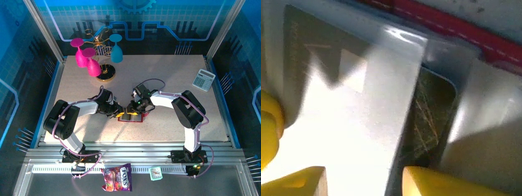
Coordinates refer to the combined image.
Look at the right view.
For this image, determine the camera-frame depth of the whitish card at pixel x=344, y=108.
The image puts the whitish card at pixel x=344, y=108 at a depth of 9.6 cm.

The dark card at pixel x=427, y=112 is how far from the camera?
The z-distance from the camera to the dark card at pixel x=427, y=112 is 8.0 cm.

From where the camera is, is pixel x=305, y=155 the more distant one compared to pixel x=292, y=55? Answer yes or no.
Yes

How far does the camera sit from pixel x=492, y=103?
From where the picture was taken, pixel x=492, y=103 is about 7.1 cm away.

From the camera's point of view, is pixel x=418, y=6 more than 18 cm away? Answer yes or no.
No

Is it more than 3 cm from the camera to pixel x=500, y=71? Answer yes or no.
Yes

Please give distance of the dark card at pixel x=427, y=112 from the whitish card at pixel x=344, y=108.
The segment joining the dark card at pixel x=427, y=112 and the whitish card at pixel x=344, y=108 has a length of 2.7 cm.

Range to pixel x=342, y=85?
The z-distance from the camera to pixel x=342, y=85 is 9.2 cm.

